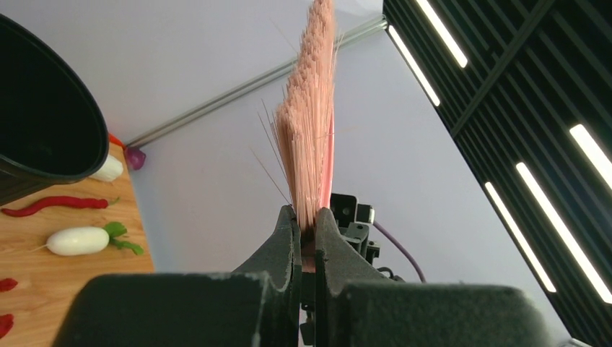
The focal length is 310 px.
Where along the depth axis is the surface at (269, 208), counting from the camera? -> Roughly 0.941 m.
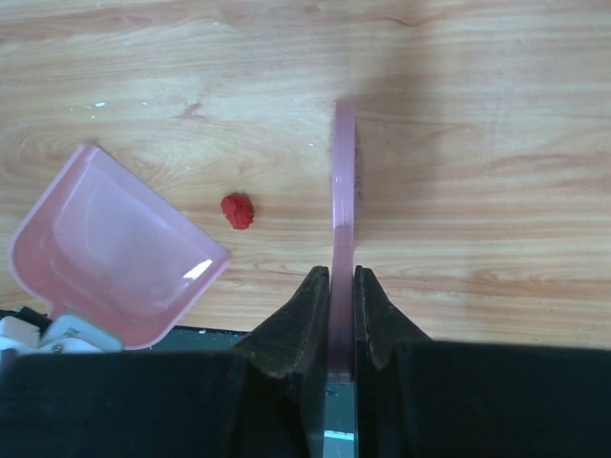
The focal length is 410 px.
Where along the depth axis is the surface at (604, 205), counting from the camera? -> Roughly 0.247 m.
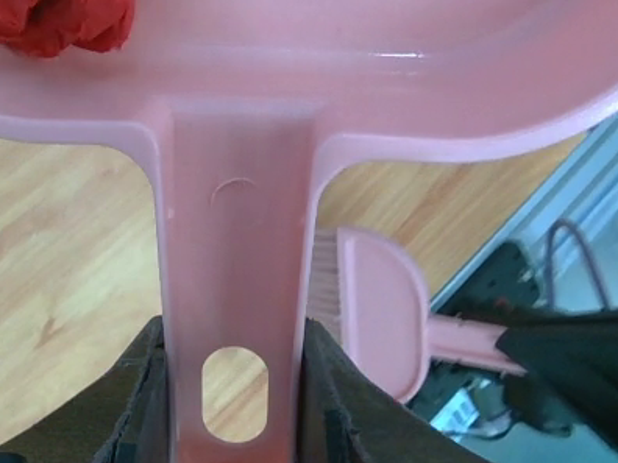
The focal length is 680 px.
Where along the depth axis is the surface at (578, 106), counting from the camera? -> Roughly 0.102 m.
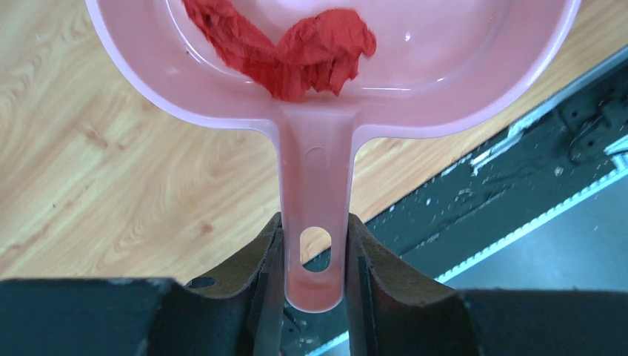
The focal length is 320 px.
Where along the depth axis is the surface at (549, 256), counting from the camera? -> Roughly 0.399 m.
